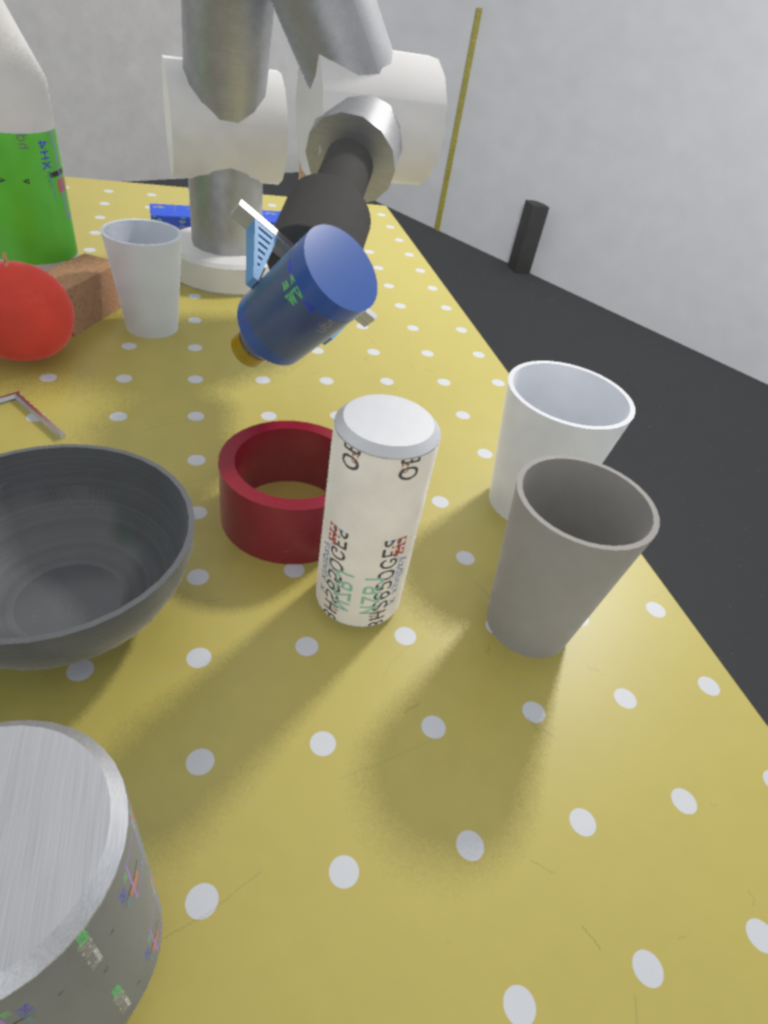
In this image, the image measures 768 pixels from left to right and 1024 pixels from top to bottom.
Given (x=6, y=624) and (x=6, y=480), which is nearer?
(x=6, y=624)

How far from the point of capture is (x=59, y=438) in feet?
1.50

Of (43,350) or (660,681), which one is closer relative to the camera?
(660,681)

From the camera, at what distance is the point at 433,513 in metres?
0.46

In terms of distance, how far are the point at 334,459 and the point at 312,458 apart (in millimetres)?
148

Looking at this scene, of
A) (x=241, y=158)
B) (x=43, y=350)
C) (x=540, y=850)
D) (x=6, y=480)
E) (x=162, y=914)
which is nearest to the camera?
(x=162, y=914)

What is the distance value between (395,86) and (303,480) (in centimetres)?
34.8

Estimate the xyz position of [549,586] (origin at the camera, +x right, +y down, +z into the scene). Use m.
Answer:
(0.087, 0.039, 0.319)

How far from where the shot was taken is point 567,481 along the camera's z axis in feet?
1.16

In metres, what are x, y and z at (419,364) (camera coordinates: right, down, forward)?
(0.037, -0.153, 0.630)

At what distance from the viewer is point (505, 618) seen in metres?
0.36

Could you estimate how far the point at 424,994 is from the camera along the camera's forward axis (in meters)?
0.24

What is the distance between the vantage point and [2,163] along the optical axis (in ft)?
1.72

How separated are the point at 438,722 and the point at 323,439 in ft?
0.68

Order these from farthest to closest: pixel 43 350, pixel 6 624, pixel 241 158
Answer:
pixel 241 158, pixel 43 350, pixel 6 624

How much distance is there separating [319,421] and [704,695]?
1.151ft

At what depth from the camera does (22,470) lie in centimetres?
35.3

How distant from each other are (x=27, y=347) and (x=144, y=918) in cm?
45.3

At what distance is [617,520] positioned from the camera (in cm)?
34.5

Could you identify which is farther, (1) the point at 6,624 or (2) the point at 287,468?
(2) the point at 287,468

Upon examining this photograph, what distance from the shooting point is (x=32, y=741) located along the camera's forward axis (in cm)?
18.0

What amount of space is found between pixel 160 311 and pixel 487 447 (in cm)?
33.3

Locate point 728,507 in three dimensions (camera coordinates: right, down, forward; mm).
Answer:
(1060, -14, 1862)
